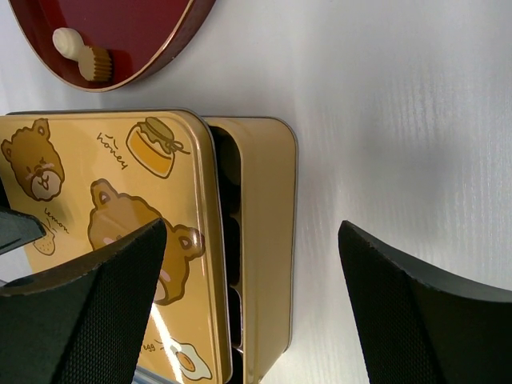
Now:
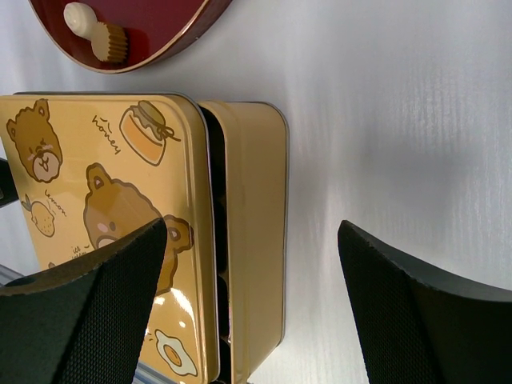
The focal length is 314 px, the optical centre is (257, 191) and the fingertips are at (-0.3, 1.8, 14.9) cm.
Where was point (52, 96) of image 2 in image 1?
[52, 115]
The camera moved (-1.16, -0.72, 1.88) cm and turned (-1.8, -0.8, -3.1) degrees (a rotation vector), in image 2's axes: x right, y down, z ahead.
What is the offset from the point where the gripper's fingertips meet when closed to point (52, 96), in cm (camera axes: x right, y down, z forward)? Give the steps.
Match in image 1: (52, 115)
Lens distortion: small
Corrected for the turn = (52, 115) rotated by (1.8, 0.8, 3.1) degrees = (61, 94)
Disparity in x = 61 - 52 = 9 px, too small to triangulate
Estimated depth ≈ 17.9 cm
Right of the camera = (x - centre x) × depth / focal length = (52 - 257) × 17.9 / 314 = -11.7 cm
Down from the camera = (y - centre y) × depth / focal length = (96 - 191) × 17.9 / 314 = -5.4 cm
Offset = (right, down, depth) - fingertips = (-11.7, -5.4, 17.9) - (-0.3, 1.8, 14.9) = (-11.4, -7.2, 3.0) cm
If I closed now, would that point be between the fingertips? no
